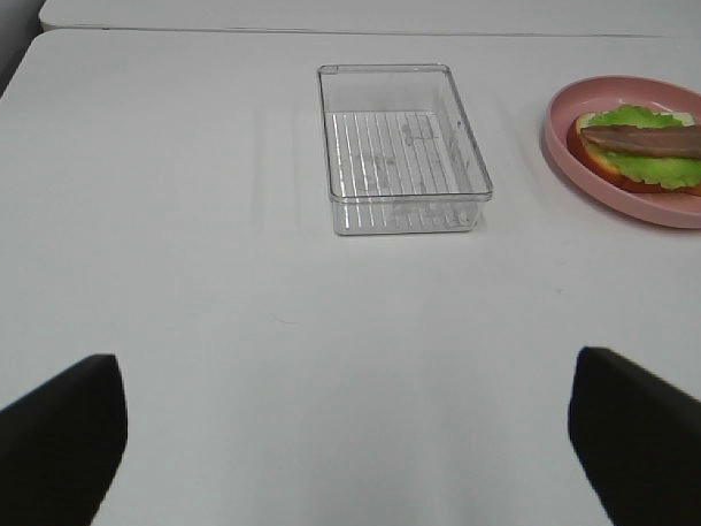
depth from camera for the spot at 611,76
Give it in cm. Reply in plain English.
Looking through the camera, the spot at 611,76 is about 60.3 cm away.
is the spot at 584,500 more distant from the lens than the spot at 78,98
no
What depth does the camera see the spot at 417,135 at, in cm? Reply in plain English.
Looking through the camera, the spot at 417,135 is about 57.1 cm away.
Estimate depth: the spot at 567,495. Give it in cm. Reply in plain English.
From the lens, the spot at 567,495 is about 35.5 cm away.
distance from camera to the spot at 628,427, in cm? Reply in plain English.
Relative to the camera, the spot at 628,427 sits at a depth of 10.2 cm.
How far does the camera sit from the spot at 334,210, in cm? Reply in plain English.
The camera is separated from the spot at 334,210 by 47.0 cm.
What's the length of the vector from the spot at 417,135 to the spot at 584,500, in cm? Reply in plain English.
Between the spot at 417,135 and the spot at 584,500, the distance is 35.6 cm.
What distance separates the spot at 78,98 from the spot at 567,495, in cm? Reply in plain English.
The Euclidean distance from the spot at 78,98 to the spot at 567,495 measures 55.6 cm.
